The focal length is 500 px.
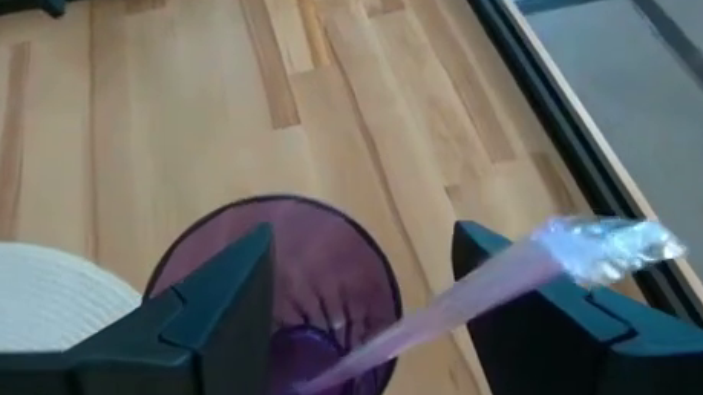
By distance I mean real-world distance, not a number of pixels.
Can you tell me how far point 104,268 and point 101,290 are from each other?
0.016 meters

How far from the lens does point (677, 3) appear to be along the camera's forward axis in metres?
1.702

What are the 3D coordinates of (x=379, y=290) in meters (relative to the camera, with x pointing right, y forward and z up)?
(0.010, 0.183, -0.033)

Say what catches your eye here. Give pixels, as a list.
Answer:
- cup (277, 305)
- purple utensil (455, 305)

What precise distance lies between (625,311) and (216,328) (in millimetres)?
56

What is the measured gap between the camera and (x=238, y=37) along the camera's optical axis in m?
0.441

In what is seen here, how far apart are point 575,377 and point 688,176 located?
1585mm

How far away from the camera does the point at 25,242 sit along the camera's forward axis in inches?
13.59

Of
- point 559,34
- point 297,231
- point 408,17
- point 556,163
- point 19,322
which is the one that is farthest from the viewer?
point 559,34

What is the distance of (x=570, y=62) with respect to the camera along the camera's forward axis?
1.567m

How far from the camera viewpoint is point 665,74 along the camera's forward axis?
61.15 inches

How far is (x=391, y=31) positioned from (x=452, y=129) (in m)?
0.117

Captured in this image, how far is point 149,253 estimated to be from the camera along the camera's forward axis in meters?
0.345

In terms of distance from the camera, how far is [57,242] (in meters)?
0.346

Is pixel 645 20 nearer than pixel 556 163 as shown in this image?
No

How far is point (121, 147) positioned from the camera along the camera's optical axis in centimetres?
38.4

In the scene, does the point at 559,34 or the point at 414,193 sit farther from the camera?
the point at 559,34

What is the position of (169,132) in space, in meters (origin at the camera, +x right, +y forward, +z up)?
(-0.147, 0.392, 0.052)
